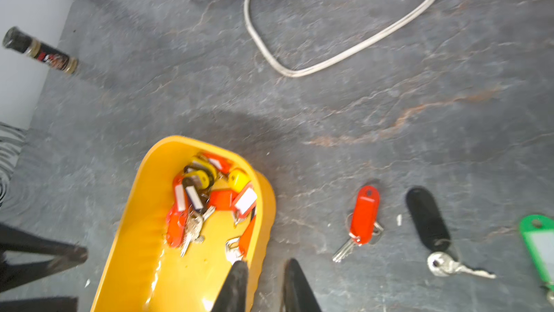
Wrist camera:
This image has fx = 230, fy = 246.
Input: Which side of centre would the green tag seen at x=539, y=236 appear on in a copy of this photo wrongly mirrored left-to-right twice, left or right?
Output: right
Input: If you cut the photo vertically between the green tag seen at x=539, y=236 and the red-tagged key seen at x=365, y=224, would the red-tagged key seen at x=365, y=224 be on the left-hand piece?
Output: yes
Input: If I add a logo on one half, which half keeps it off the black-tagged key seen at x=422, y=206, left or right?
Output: left
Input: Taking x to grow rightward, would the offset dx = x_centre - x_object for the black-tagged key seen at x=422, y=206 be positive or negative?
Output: negative
